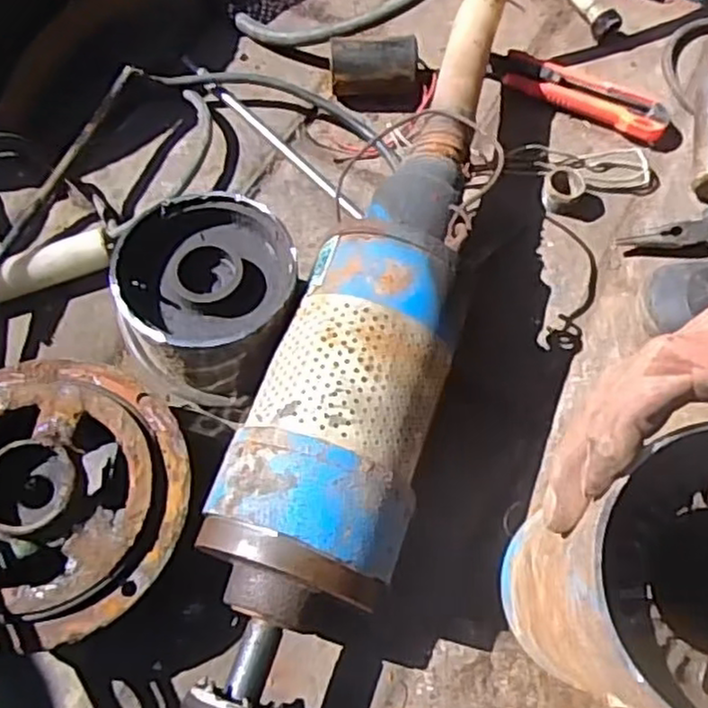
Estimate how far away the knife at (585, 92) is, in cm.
54.8
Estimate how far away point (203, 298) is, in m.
0.384
